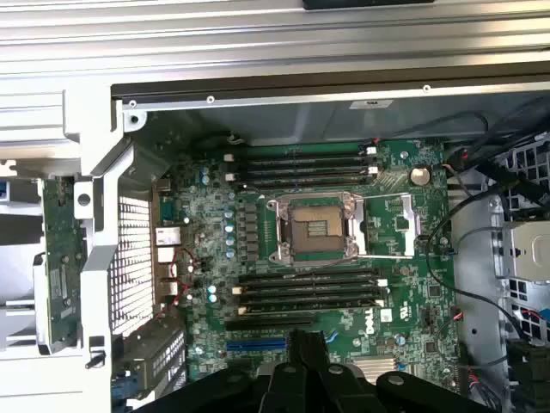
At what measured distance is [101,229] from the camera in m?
0.225

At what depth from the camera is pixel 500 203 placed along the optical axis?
1.188 feet

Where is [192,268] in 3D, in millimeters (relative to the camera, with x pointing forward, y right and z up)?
(350, -84, -60)

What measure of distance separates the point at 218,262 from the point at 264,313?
71 mm

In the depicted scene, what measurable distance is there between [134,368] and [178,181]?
0.189m

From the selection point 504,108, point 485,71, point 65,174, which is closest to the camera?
point 485,71

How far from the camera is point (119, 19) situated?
0.395m

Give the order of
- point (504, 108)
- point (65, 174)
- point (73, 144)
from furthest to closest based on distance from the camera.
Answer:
point (73, 144) > point (65, 174) > point (504, 108)

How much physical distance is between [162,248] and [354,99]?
22.5 cm

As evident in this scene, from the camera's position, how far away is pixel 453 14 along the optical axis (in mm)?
390

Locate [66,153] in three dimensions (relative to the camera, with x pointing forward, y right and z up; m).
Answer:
(0.385, -0.239, 0.065)

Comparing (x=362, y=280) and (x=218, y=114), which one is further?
(x=362, y=280)

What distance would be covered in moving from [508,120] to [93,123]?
33.5 centimetres

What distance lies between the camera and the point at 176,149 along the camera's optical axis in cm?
32.6

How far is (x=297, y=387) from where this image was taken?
0.300ft

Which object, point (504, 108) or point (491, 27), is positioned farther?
point (491, 27)

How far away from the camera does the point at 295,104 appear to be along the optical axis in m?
0.222

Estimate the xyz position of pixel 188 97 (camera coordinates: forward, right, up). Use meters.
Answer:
(0.213, -0.054, 0.071)

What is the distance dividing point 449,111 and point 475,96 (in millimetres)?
44

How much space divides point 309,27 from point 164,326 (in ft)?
1.195

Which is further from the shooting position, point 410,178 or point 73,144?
point 73,144

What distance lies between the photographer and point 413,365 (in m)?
0.351

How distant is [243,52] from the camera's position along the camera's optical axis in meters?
0.392
